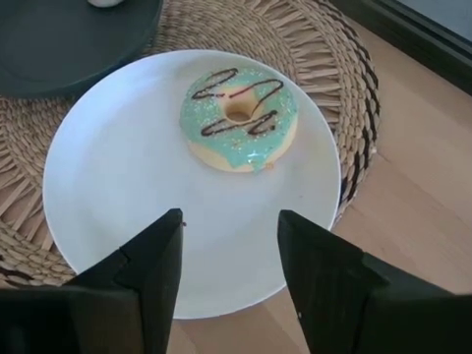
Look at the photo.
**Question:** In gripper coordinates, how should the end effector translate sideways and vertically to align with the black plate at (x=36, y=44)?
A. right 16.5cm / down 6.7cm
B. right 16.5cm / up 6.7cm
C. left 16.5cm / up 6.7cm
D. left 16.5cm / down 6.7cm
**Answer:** C.

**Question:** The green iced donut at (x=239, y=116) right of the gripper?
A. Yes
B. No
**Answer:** A.

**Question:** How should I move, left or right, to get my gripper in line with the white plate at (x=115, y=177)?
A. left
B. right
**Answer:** A.

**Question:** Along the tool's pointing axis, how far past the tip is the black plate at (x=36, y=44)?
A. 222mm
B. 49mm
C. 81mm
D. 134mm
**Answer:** A.

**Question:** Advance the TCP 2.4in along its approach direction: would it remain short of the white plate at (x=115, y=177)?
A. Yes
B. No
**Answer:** A.

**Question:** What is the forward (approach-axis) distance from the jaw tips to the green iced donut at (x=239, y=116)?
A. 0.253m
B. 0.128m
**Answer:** B.

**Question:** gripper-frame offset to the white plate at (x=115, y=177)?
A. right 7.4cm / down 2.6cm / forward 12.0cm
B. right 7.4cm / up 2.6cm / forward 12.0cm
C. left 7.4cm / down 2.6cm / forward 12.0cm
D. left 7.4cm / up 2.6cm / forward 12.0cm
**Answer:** C.

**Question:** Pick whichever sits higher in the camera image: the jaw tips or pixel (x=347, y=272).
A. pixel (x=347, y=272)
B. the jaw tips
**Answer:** B.

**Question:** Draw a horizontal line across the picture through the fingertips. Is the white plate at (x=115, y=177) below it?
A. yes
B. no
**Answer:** B.

